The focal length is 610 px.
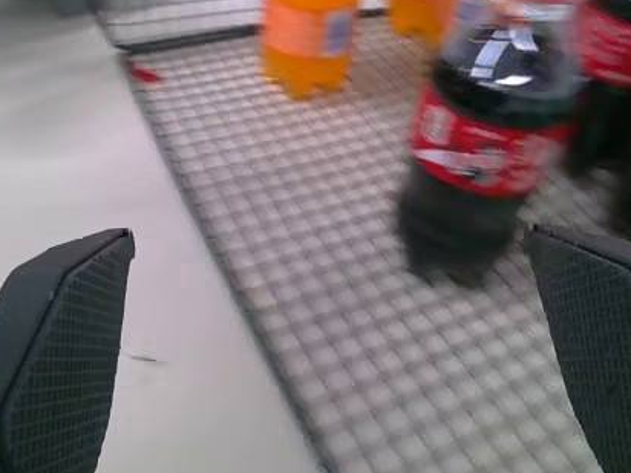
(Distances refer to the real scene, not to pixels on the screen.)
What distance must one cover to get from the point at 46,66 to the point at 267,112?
16.3 centimetres

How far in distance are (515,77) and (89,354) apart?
0.20m

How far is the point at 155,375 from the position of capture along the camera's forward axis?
255mm

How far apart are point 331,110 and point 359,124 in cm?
2.2

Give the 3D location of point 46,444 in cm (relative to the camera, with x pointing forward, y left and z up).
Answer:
(6.5, 3.0, -2.3)

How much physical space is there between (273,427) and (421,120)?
0.14 metres

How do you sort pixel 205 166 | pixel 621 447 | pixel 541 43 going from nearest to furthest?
pixel 621 447, pixel 541 43, pixel 205 166

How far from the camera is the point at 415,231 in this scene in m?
0.29

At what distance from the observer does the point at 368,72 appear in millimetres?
438

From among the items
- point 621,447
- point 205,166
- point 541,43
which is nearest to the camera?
point 621,447

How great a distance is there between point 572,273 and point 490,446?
0.603 feet

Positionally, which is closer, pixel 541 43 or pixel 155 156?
pixel 541 43

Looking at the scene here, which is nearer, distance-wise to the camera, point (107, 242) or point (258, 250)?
point (107, 242)

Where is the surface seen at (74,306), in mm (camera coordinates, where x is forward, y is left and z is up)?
(74, 30, -9)

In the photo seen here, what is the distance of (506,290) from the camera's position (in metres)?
0.31

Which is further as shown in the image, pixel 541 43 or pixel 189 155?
pixel 189 155

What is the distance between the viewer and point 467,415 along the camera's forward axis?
0.26 meters

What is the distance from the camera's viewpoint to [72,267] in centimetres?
7.8

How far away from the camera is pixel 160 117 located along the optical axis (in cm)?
38.2

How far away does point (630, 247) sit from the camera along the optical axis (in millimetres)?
87

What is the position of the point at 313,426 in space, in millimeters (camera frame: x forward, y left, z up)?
(249, 1, -77)

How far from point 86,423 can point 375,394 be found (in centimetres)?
19.9

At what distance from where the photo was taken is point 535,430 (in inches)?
10.28
